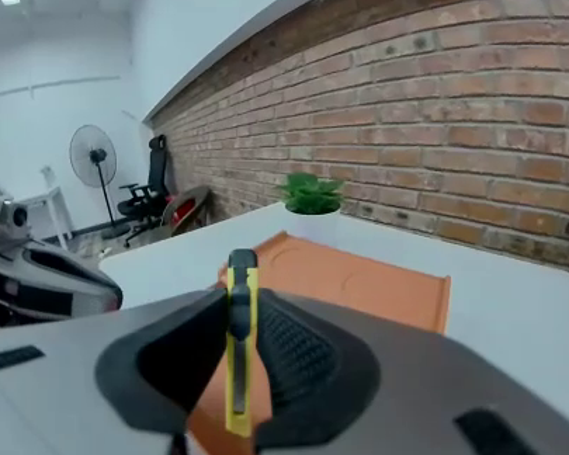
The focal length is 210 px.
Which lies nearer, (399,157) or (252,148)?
(399,157)

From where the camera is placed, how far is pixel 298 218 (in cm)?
38.6

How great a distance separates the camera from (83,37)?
1.323 m

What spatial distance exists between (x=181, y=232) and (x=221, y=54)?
3.660 ft

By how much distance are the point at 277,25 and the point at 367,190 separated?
734mm

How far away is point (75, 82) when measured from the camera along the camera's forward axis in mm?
1510

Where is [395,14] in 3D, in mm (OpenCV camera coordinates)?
(340, -546, 387)

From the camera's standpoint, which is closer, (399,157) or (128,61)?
(399,157)

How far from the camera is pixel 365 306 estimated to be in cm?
21.8

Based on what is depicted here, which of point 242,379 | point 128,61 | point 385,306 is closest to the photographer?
point 242,379

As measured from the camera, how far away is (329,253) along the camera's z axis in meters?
0.309

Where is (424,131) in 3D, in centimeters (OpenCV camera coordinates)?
(38.3, -23.4, 49.4)

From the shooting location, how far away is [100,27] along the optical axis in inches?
55.80

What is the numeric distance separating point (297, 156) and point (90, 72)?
3.213 m

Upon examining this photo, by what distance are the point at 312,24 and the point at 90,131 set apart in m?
2.851

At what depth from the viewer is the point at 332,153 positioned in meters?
0.717

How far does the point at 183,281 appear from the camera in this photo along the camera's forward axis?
0.364m

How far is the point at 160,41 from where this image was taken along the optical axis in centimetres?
111.9

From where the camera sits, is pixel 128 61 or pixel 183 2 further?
pixel 128 61

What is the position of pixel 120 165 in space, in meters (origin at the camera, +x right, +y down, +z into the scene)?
(-2.266, -0.804, 2.301)

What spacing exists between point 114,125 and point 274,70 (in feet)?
9.023

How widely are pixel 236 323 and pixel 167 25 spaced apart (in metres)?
1.905

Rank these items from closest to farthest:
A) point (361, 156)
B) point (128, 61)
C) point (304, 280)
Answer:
point (304, 280)
point (361, 156)
point (128, 61)
